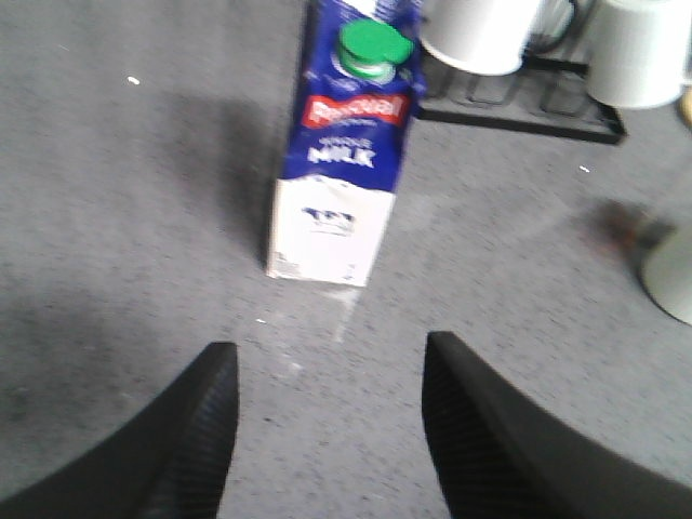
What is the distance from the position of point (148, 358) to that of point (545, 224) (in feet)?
1.141

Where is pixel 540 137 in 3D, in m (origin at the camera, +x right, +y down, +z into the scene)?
(0.202, -0.102, 0.556)

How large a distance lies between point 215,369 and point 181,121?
0.426 metres

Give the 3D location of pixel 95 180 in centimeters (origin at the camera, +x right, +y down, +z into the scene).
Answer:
(-20.1, -4.5, 42.9)

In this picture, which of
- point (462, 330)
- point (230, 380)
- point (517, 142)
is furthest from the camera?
point (517, 142)

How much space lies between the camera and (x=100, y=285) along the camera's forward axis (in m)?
0.372

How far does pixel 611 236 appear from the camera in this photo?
1.589ft

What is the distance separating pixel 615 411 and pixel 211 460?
1.196 feet

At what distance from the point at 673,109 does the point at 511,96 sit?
209 mm

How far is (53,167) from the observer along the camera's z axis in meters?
0.430

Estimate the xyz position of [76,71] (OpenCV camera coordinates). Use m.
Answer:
(-0.255, -0.155, 0.505)

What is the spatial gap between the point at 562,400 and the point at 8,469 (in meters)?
0.349

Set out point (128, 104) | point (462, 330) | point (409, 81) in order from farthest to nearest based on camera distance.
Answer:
point (128, 104) → point (462, 330) → point (409, 81)

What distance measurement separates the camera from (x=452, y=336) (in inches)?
4.36

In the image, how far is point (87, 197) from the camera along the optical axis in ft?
1.367

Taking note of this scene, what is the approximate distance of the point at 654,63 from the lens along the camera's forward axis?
18.27 inches

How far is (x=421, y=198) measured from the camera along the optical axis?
476mm

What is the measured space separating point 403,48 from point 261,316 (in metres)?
0.207

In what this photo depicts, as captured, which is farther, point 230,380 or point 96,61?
point 96,61

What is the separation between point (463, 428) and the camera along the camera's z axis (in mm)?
90

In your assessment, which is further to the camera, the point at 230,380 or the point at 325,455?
the point at 325,455

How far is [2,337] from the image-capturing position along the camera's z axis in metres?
0.339

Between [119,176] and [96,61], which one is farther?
[96,61]
